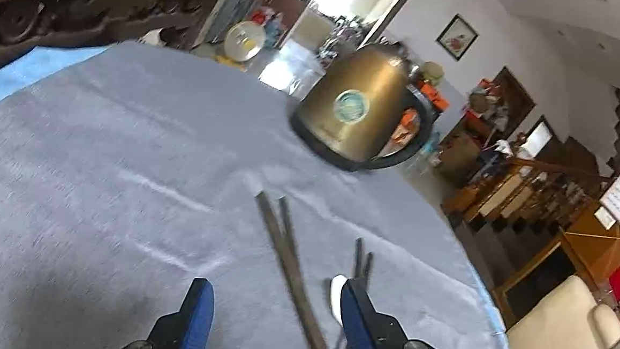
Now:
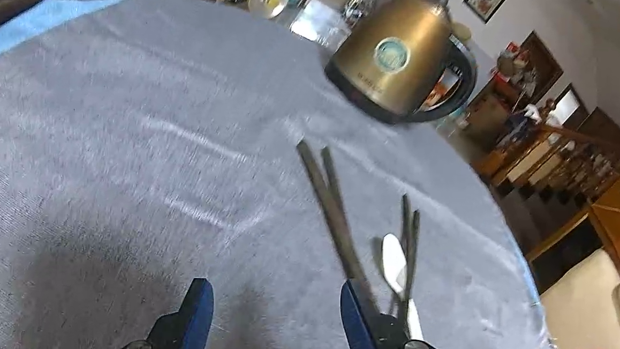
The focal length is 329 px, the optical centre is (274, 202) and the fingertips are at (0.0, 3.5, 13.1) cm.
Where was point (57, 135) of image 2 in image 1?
[46, 184]
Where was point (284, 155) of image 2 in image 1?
[244, 205]
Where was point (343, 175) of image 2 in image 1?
[299, 223]
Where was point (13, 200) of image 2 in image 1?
[10, 239]
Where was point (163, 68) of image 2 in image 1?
[138, 123]
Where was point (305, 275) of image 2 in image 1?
[259, 311]
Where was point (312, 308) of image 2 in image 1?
[265, 339]
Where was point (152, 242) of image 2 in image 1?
[127, 281]
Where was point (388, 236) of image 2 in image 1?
[338, 277]
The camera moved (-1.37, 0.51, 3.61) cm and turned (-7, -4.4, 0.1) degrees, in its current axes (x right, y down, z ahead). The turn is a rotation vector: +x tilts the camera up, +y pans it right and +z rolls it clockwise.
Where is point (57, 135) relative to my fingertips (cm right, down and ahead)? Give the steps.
In image 1: (46, 184)
Lens distortion: too large to triangulate
Depth by eye ≈ 18.2 cm
Right of the camera ≈ -14.5 cm
Down from the camera ≈ -4.5 cm
Offset = (right, down, depth) − fingertips = (-14.5, -4.5, 18.2) − (0.0, 3.5, 13.1) = (-14.5, -8.0, 5.1) cm
Between the fingers? no
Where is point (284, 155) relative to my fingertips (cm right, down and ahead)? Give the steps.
In image 1: (244, 205)
Lens distortion: small
Corrected for the turn = (244, 205) rotated by (7, 4.4, -0.1) degrees = (269, 165)
Shift in x = 269 − 284 = -15 px
Pixels from centre = 269 − 274 = -5 px
Depth = (focal length × move right − pixels from centre × move ahead) / shift = (329 × (-1.37) − (-5) × 3.61) / (-15) = (-450.73 − (-18.05)) / (-15) = -432.68 / (-15) = 28.8 cm
Right of the camera = (x − centre x) × depth / focal length = (284 − 274) × 28.8 / 329 = 0.9 cm
Down from the camera = (y − centre y) × depth / focal length = (155 − 202) × 28.8 / 329 = -4.1 cm
Offset = (right, down, depth) − fingertips = (0.9, -4.1, 28.8) − (0.0, 3.5, 13.1) = (0.9, -7.6, 15.7) cm
Between the fingers? no
